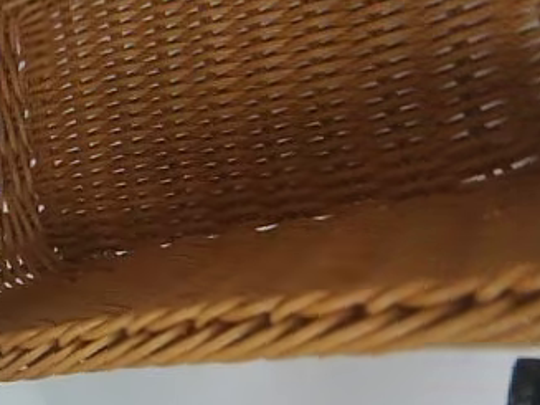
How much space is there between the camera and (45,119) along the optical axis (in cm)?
37.2

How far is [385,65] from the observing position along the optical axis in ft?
0.99

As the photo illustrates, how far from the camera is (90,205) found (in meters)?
0.36

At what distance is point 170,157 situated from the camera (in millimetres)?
346

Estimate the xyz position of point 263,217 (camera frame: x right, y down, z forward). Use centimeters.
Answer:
(-0.3, 0.6, 32.1)

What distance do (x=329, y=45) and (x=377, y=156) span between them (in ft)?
0.15

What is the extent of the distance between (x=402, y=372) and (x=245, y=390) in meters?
0.07

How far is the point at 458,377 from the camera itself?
306mm

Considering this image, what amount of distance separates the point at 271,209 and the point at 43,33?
0.14 m

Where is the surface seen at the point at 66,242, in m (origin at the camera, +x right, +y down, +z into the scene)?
(-0.089, 0.017, 0.367)

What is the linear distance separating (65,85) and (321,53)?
0.12 m

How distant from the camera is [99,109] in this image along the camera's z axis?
36.6cm

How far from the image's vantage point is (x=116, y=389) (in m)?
0.39

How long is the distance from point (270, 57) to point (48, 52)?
112 millimetres

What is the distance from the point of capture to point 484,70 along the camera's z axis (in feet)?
0.93

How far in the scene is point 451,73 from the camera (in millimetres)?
288

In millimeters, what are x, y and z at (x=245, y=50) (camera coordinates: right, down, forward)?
(-10, -59, 331)

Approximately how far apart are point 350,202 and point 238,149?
0.05 metres
